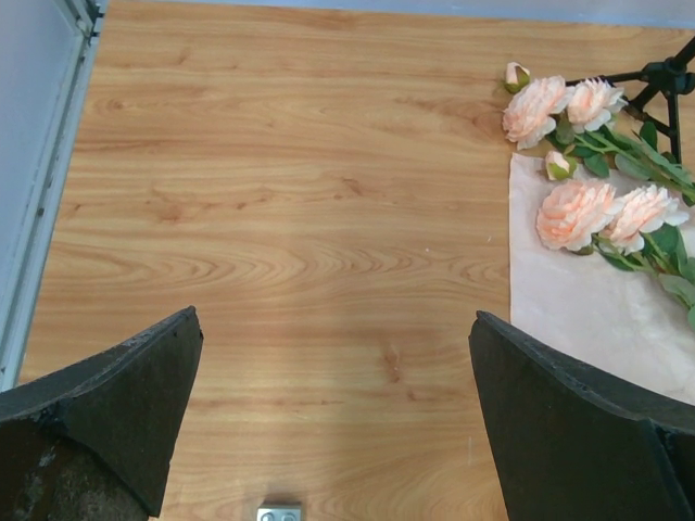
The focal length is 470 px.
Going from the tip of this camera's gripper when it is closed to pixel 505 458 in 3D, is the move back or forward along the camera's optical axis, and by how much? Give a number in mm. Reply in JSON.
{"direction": "back", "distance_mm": 31}

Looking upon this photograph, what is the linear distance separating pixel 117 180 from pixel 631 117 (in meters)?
0.555

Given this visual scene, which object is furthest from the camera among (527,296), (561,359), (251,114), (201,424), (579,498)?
(251,114)

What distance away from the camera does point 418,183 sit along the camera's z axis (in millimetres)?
483

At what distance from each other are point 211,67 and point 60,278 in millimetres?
274

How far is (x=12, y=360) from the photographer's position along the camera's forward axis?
16.62 inches

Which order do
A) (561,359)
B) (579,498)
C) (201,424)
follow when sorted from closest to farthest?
(579,498)
(561,359)
(201,424)

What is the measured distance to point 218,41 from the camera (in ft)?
1.750

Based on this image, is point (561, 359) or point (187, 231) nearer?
point (561, 359)

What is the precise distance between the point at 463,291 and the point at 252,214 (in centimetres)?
21.6

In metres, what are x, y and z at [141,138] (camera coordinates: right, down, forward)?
(-0.213, -0.127, 0.482)

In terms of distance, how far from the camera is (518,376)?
111mm

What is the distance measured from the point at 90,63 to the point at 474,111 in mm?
436

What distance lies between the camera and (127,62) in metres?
0.515

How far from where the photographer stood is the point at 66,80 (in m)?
0.542

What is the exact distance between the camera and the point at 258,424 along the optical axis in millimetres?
392

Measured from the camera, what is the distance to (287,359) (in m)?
0.412

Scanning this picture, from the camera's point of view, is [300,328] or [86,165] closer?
[300,328]

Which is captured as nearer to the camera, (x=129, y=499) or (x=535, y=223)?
(x=129, y=499)

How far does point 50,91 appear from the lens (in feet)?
1.737

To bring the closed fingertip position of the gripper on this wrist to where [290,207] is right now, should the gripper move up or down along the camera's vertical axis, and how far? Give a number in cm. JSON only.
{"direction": "up", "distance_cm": 7.1}

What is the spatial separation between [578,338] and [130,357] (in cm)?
42.8

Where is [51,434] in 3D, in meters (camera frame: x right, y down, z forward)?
(-0.045, 0.026, 0.069)

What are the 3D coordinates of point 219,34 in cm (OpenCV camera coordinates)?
(-14.7, -26.1, 53.8)

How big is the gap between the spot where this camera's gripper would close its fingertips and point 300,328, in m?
0.280

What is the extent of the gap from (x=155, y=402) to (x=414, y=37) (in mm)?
549

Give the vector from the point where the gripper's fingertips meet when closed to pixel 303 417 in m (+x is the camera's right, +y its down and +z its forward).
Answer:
(-0.034, 0.114, 0.247)
